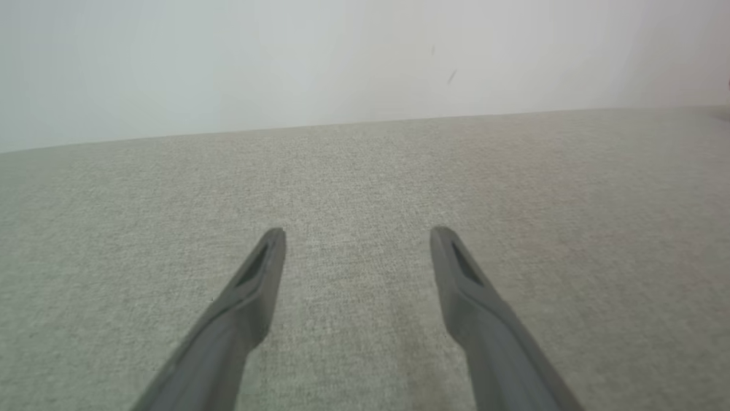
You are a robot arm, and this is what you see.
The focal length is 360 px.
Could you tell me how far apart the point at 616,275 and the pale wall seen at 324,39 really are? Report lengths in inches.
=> ~16.2 in
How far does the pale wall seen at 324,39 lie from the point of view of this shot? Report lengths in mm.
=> ~450 mm
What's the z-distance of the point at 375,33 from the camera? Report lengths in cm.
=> ~46.0 cm
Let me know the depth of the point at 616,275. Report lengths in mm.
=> ~156 mm
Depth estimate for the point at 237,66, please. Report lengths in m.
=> ~0.443 m
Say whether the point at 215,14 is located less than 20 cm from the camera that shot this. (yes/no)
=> no
